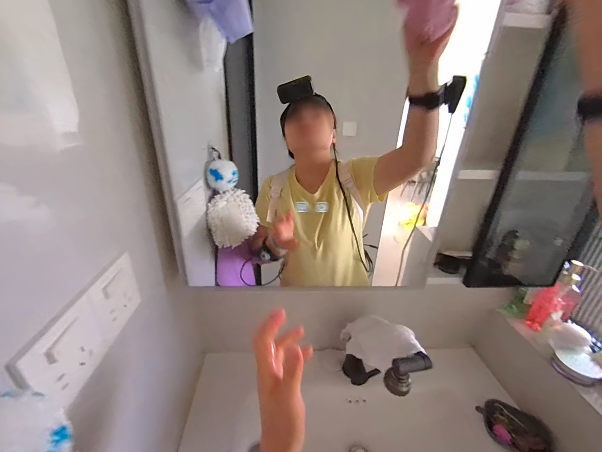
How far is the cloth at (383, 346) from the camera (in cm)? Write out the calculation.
Edges: (345, 353), (406, 326)
Actual size ≈ 14.9 cm
Size in pixels = sqrt((406 - 345)^2 + (353 - 326)^2) = 67 px
Focal length ≈ 270 px
Depth = focal length * actual size / size in pixels = 270 * 14.9 / 67 = 60.0 cm
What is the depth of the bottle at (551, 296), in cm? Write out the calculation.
Edges: (524, 316), (583, 269)
Actual size ≈ 17.8 cm
Size in pixels = sqrt((583 - 524)^2 + (316 - 269)^2) = 75 px
Depth = focal length * actual size / size in pixels = 270 * 17.8 / 75 = 64.1 cm
